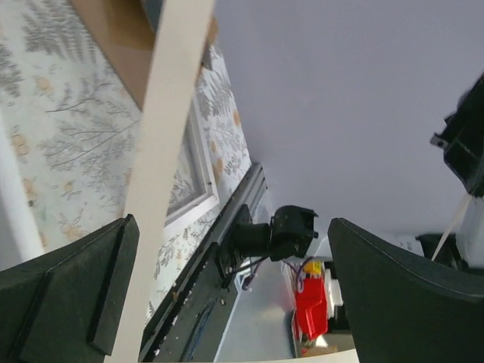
Along where the gripper points, the separation between its tips and the brown backing board near <115, 43> is 29cm.
The side offset from the fingertips to the brown backing board near <115, 43> works out to 14cm left.
